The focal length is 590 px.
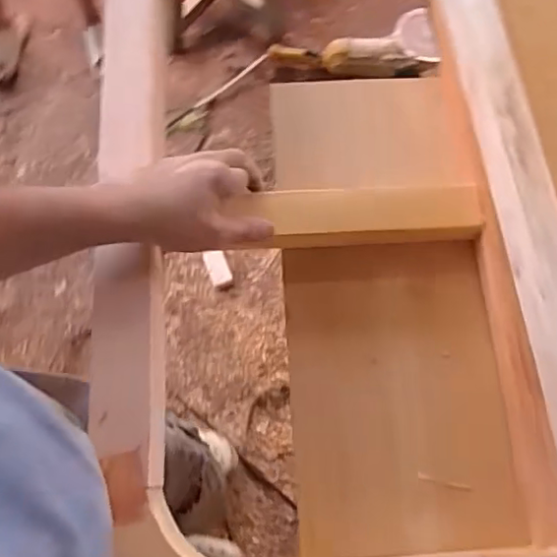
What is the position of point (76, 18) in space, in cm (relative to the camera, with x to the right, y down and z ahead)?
(-61.5, -79.3, 179.6)

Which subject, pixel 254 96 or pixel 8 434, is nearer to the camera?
pixel 8 434

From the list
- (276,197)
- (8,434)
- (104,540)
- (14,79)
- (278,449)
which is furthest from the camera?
(14,79)

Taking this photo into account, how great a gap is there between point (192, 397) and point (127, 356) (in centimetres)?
90.8

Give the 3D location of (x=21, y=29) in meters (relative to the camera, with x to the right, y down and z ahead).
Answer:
(-0.691, -0.670, 1.589)

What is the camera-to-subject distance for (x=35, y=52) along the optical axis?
1.614 metres

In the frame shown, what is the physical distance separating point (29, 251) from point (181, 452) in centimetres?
35.0

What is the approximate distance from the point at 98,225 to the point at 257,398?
3.176 feet

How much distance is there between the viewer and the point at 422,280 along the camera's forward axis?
616 millimetres

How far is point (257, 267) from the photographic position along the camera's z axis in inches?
58.82

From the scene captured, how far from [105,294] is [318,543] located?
298 millimetres

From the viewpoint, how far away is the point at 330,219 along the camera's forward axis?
60.0cm

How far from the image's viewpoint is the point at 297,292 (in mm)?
619

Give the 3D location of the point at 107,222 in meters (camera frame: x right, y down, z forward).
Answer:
(-0.142, -0.046, 0.495)

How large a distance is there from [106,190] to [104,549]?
0.917ft

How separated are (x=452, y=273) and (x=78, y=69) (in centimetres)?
135.2

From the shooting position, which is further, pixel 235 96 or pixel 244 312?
pixel 235 96

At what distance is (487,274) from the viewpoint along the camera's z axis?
601 mm

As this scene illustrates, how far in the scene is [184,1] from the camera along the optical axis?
5.172 ft

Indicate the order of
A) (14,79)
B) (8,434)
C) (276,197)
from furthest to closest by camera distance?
1. (14,79)
2. (276,197)
3. (8,434)

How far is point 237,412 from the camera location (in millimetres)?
1394

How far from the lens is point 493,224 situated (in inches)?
23.59
